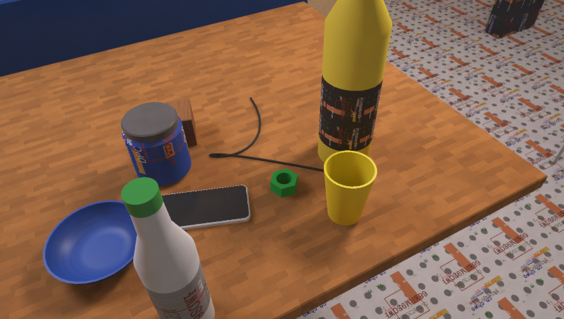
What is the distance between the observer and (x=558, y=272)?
1.342 meters

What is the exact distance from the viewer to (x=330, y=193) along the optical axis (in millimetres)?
550

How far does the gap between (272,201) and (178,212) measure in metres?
0.140

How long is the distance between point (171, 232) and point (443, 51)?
2.354 meters

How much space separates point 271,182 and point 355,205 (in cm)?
14.0

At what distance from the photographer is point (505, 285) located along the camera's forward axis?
4.310 feet

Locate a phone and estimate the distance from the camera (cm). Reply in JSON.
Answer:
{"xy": [208, 207], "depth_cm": 60.7}

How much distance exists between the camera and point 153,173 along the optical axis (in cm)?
62.2

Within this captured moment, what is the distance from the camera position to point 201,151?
707 millimetres

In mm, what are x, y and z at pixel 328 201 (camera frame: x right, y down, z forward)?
(65, 58, 568)

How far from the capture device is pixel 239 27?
1036 mm

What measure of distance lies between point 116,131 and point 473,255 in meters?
1.216

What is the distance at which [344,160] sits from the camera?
57.3cm

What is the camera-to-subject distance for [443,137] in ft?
2.363

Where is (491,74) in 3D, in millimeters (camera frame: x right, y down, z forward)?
(1119, -454, 2184)

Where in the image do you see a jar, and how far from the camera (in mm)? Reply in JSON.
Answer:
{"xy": [156, 142], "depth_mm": 587}

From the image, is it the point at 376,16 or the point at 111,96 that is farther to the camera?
the point at 111,96

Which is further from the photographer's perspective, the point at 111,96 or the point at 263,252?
the point at 111,96

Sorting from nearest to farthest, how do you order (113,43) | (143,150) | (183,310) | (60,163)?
1. (183,310)
2. (143,150)
3. (60,163)
4. (113,43)

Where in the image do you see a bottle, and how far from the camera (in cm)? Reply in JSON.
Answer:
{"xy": [165, 256], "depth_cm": 36.9}
